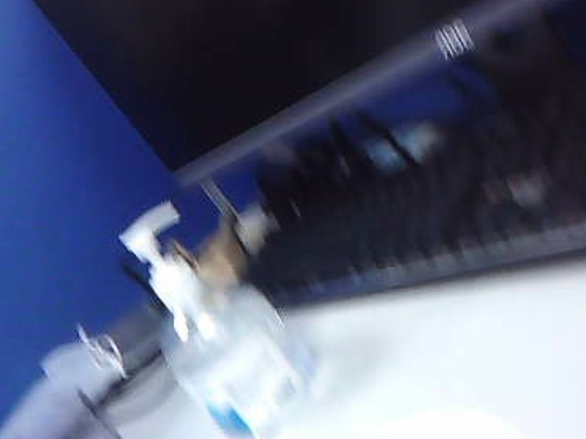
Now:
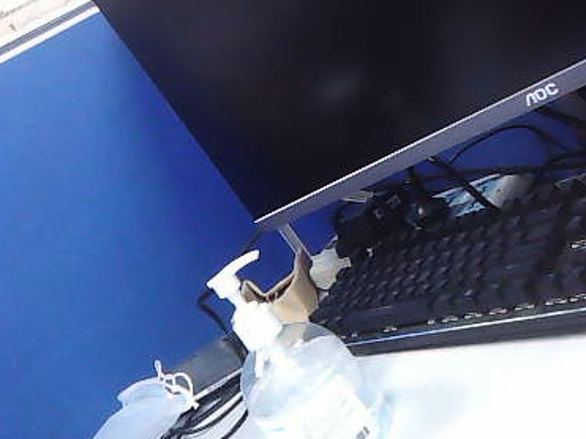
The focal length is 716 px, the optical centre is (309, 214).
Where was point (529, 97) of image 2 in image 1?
[443, 45]
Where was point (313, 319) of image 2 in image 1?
[241, 281]
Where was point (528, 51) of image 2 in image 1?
out of view
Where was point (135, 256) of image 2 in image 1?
[53, 223]
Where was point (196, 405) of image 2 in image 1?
[123, 371]
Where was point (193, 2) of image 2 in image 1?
out of view
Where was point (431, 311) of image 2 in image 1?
[354, 264]
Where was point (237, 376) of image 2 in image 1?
[159, 337]
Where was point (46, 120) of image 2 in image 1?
out of view
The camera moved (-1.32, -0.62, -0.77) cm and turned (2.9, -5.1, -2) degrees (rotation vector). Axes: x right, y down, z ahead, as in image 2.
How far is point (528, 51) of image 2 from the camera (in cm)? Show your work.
In image 1: out of view, so can't triangulate
Estimated depth ≈ 48.4 cm
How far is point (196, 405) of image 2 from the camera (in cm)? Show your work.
In image 1: (123, 371)
Lens distortion: small
Corrected for the turn = (123, 371) rotated by (-2.9, 5.1, 2) degrees = (182, 401)
Parallax in x = 182 - 196 = -14 px
Pixels from centre = 182 - 309 = -127 px
Depth = (focal length · move right - pixels from centre · move ahead) / parallax = (716 · (-1.32) - (-127) · (-0.77)) / (-14) = (-945.12 - 97.79) / (-14) = -1042.91 / (-14) = 74.5 cm
